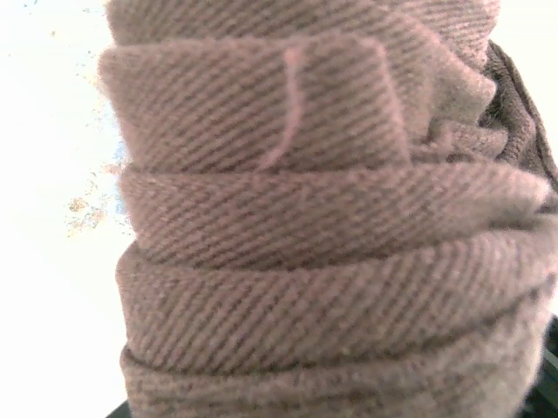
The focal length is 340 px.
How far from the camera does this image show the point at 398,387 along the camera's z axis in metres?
0.051

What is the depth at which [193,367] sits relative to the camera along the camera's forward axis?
56 mm

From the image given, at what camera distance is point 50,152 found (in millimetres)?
87

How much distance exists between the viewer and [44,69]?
0.080 meters

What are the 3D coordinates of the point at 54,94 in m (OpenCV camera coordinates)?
(-0.054, -0.029, 0.082)

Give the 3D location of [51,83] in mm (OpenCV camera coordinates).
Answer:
(-54, -31, 81)

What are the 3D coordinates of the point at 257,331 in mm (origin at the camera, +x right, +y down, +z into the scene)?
(-3, 18, 53)

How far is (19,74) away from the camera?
7.8cm

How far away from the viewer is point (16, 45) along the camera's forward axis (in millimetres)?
76

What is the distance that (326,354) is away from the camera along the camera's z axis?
52mm

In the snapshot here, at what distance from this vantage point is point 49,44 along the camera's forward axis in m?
0.078

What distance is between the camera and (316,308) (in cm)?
5.2
